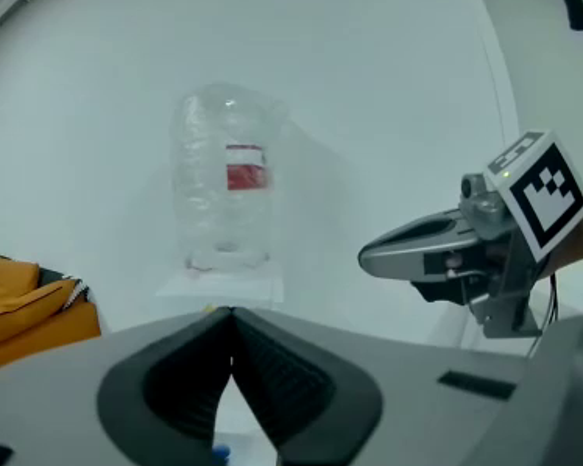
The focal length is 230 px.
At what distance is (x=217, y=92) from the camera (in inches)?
17.81

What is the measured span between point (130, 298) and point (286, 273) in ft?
2.30

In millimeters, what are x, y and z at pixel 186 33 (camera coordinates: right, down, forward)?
(-373, -784, 649)

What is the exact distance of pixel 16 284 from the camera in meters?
0.73

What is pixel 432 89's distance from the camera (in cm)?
68.9

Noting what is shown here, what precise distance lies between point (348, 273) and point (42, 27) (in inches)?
89.38

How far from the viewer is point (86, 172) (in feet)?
2.54

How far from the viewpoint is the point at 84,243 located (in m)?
0.84

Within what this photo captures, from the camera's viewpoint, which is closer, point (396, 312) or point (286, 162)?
point (286, 162)

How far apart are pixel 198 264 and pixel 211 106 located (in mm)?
380

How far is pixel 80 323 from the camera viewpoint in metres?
0.81

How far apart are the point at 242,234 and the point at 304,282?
0.37m

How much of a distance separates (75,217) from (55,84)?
2.576 ft

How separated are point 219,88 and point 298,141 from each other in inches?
13.32

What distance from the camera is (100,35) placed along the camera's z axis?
0.63 metres

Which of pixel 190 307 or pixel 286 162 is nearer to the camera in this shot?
pixel 190 307

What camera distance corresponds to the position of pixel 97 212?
0.81 metres

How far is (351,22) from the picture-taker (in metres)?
0.64

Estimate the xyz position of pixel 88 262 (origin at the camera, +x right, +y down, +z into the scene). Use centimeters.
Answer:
(-94.5, 18.7, 86.0)

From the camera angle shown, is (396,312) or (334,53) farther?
(396,312)

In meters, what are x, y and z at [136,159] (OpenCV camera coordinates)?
(-0.606, -0.280, 0.758)
